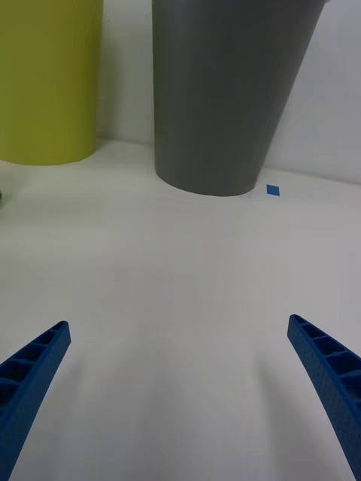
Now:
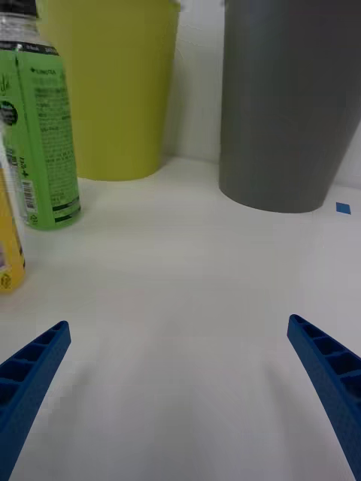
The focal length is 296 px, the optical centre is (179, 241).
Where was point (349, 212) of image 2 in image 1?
[278, 194]
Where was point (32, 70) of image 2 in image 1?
out of view
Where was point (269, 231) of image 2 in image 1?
[205, 215]
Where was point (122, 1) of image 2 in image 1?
out of view
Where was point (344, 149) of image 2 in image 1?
[272, 133]
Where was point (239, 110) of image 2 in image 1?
[172, 92]
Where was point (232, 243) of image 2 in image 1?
[169, 227]
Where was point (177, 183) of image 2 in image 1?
[111, 168]
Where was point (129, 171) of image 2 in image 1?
[59, 155]
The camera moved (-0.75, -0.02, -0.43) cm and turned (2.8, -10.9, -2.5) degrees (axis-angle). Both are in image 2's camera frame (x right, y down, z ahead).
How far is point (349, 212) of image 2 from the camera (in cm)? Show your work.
Same point in image 1: (278, 194)
Lens distortion: small
With the camera's turn undone = (278, 194) rotated by (-2.8, 10.9, 2.5) degrees = (347, 211)
Shift in x = 347 - 349 = -2 px, too small to triangulate
Depth by eye ≈ 41.1 cm
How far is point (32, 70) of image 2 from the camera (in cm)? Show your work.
Same point in image 1: out of view, so can't triangulate
Depth by eye ≈ 23.6 cm
